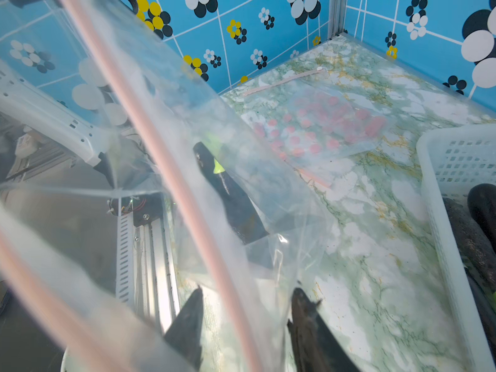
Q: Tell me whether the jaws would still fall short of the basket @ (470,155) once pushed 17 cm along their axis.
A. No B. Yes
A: B
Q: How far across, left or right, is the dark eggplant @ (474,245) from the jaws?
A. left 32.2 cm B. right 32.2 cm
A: B
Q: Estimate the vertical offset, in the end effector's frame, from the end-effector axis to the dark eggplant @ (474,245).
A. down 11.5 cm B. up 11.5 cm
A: A
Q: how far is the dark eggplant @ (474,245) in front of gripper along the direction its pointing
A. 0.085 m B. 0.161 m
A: B
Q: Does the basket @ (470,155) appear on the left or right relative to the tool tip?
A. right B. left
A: A
